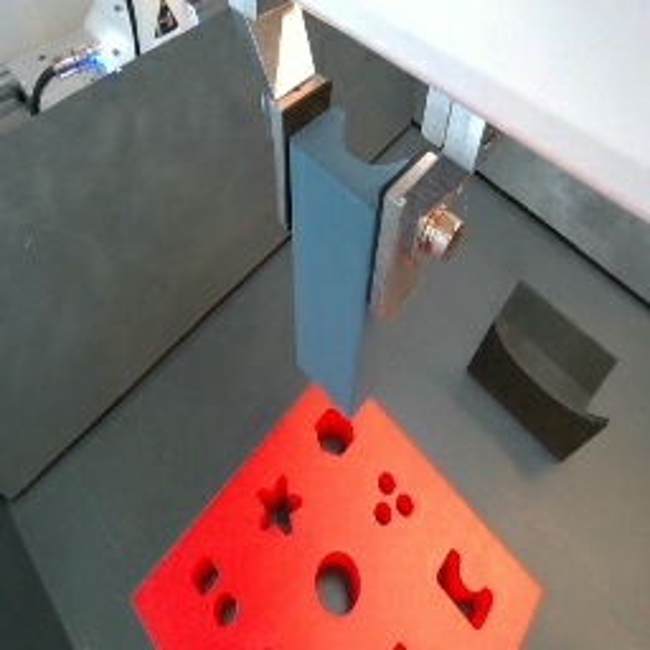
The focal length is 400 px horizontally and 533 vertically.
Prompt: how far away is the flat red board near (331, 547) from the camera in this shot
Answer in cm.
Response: 32.2 centimetres from the camera.

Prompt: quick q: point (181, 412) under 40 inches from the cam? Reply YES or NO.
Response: YES

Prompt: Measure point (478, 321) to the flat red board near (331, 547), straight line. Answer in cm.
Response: Close to 28.4 centimetres.

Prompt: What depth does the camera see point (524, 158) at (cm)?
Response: About 53.1 centimetres.

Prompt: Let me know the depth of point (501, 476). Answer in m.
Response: I'd say 0.405 metres.

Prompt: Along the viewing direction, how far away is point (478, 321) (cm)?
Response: 48.5 centimetres from the camera.

